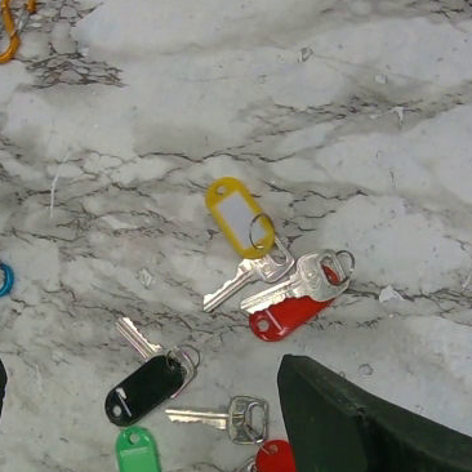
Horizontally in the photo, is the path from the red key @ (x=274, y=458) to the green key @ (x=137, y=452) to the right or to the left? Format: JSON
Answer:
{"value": "left"}
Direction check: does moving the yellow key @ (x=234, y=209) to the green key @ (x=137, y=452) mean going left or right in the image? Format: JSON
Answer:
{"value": "left"}
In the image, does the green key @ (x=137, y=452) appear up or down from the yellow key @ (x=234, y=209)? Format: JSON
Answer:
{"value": "down"}
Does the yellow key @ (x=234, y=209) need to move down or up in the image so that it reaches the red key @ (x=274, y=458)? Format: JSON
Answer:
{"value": "down"}
